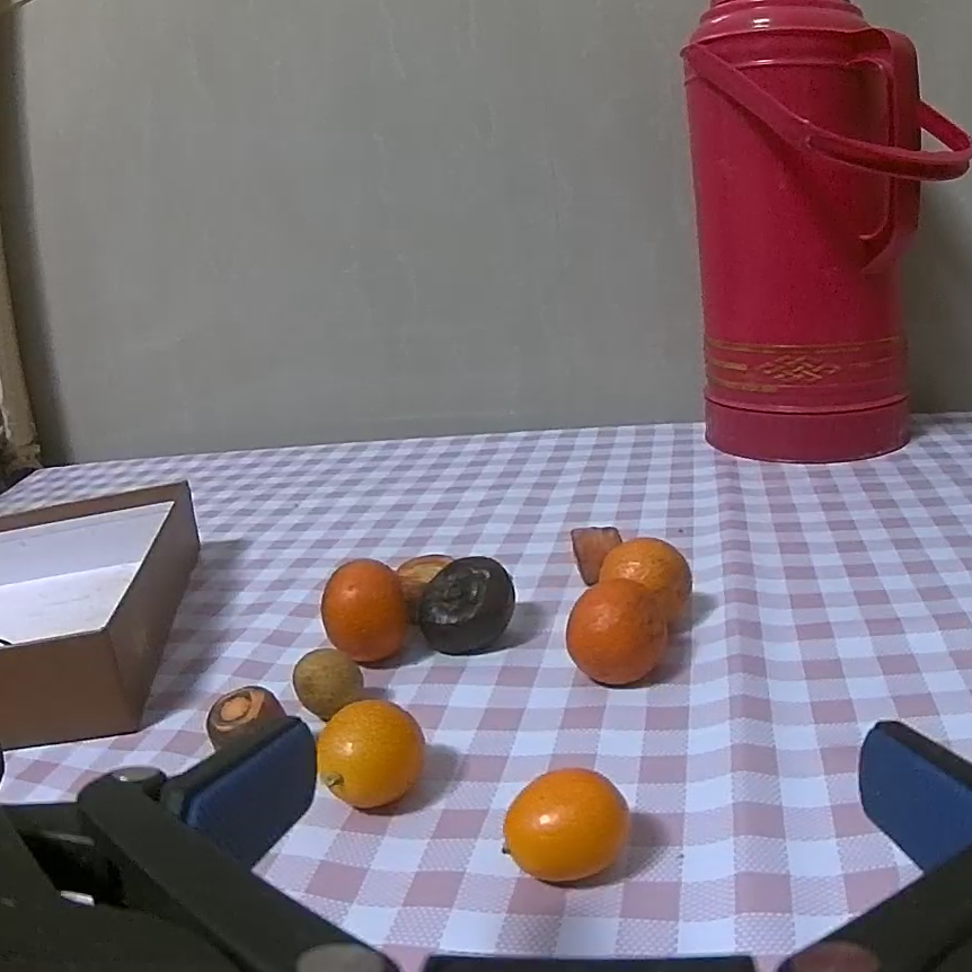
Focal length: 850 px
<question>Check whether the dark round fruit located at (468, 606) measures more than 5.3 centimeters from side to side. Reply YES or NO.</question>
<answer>NO</answer>
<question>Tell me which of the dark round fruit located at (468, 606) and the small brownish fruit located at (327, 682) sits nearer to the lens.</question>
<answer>small brownish fruit</answer>
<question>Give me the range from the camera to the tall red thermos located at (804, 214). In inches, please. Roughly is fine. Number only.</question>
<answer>19</answer>
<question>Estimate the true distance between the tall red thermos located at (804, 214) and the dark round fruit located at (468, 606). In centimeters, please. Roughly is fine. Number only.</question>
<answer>32</answer>
